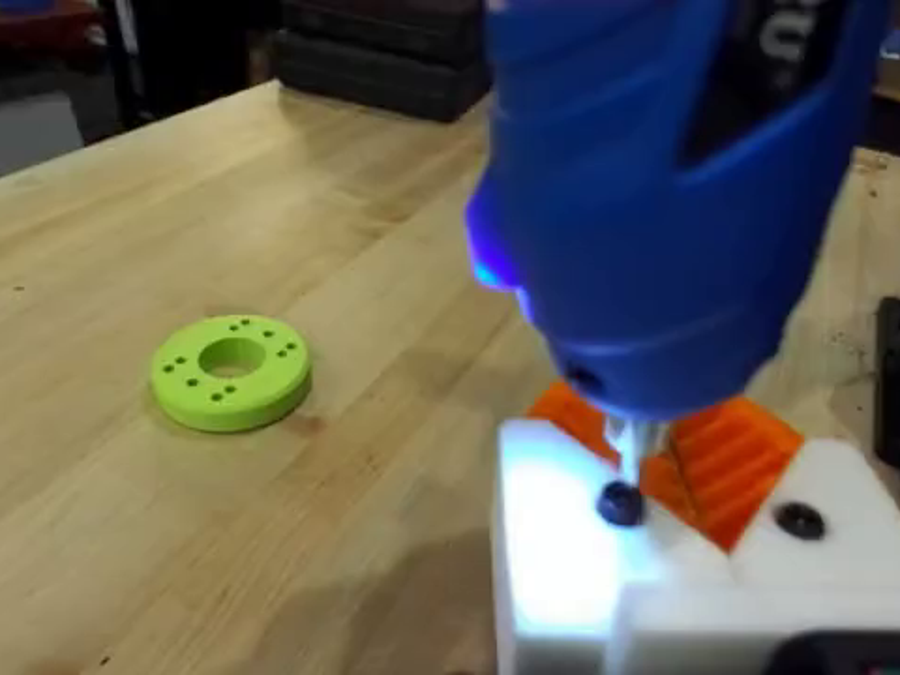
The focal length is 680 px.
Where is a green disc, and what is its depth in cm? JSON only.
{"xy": [231, 368], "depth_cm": 41.5}
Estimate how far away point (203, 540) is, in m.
0.33
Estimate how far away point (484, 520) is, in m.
0.35
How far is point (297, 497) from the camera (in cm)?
35.1
